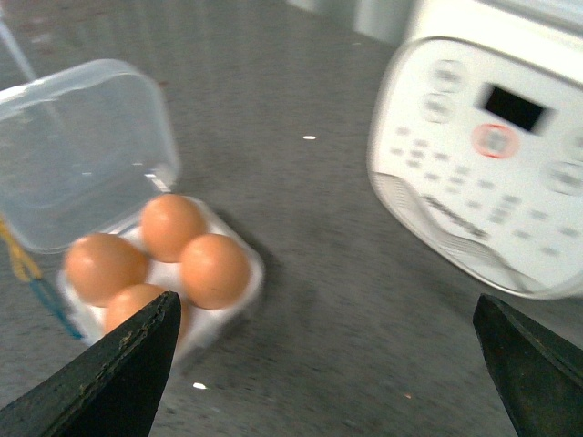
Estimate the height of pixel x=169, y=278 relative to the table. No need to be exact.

3 cm

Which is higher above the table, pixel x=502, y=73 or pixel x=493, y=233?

pixel x=502, y=73

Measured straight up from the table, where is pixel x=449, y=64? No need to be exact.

14 cm

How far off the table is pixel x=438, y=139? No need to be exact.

10 cm

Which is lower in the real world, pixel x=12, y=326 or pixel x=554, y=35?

pixel x=12, y=326

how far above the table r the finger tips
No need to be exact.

14 cm

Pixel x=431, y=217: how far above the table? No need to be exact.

4 cm

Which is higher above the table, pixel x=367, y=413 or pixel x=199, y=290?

pixel x=199, y=290

